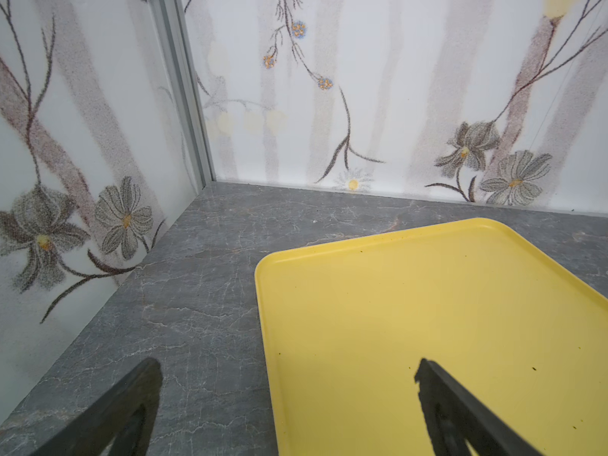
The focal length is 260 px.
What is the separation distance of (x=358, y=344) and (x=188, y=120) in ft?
1.48

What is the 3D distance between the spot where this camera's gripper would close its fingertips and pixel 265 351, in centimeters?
16.3

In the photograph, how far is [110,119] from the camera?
322 millimetres

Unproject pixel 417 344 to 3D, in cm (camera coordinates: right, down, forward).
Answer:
(11.3, 10.9, 26.5)

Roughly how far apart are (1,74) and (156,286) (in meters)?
0.24

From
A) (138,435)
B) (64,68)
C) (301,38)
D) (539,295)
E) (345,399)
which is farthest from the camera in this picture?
(301,38)

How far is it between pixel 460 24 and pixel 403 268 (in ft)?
1.11

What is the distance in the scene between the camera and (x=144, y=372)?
3.23 inches

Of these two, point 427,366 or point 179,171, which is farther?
point 179,171

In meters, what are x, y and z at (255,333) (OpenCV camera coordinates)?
(-0.052, 0.105, 0.269)

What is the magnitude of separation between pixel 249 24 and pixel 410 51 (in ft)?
0.84

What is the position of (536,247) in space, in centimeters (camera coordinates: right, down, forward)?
(31.2, 2.5, 36.0)

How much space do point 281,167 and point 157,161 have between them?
0.23 metres

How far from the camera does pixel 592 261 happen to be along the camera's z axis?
1.201ft

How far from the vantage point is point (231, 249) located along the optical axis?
1.191ft

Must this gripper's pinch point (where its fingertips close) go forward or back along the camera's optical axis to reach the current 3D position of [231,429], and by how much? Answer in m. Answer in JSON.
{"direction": "forward", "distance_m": 0.112}

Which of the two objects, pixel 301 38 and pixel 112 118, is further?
pixel 301 38

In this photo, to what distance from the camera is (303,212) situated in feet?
1.43

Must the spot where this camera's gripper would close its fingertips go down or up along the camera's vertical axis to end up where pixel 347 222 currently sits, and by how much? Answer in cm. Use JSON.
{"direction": "up", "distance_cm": 5.8}

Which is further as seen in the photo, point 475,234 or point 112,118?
point 475,234

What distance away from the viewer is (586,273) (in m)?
0.35

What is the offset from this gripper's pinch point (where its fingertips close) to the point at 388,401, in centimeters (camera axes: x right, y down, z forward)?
(7.7, 8.9, 13.0)

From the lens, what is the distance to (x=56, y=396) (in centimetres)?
21.7

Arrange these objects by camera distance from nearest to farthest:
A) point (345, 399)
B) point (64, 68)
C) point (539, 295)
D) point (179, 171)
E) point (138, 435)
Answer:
point (138, 435) < point (345, 399) < point (64, 68) < point (539, 295) < point (179, 171)

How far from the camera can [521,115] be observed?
1.400 ft

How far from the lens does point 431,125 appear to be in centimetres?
45.2

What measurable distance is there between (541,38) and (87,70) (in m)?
0.60
